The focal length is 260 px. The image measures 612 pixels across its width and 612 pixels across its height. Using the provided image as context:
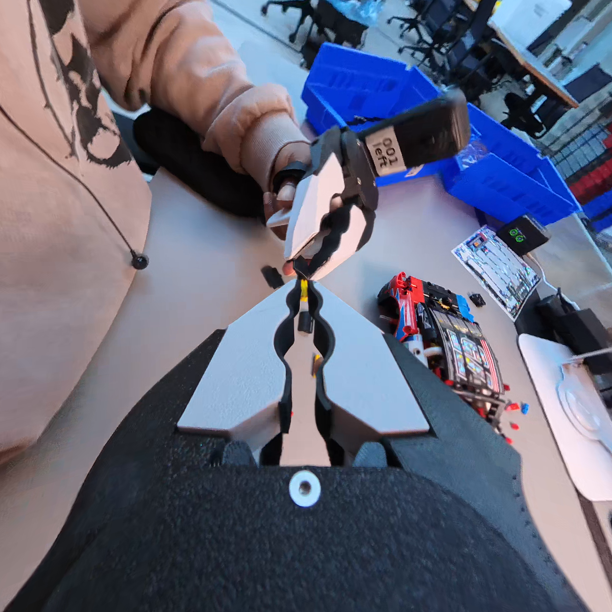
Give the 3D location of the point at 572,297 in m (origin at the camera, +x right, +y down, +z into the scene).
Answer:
(2.341, -0.073, 2.285)

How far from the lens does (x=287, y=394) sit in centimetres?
7.3

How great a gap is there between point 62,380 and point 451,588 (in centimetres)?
22.3

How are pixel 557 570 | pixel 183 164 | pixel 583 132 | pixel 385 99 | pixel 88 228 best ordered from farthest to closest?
pixel 583 132, pixel 385 99, pixel 183 164, pixel 88 228, pixel 557 570

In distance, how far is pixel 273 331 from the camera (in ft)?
0.312

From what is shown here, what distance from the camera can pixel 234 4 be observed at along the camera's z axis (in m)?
2.260

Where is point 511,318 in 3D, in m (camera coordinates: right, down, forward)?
(0.354, 0.022, 0.449)

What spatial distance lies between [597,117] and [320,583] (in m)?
6.338

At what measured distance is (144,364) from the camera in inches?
8.23

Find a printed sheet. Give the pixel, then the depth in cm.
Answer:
[497,268], 50.5 cm

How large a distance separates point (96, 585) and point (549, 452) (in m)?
0.483

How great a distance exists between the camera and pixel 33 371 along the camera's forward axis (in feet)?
0.508

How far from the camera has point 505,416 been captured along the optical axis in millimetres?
336

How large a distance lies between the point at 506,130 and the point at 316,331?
0.828m

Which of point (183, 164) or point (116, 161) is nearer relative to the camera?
point (116, 161)

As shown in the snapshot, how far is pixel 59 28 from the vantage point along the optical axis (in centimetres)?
17.7

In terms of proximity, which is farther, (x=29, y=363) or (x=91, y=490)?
(x=29, y=363)

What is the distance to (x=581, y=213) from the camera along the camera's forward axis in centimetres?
371.6
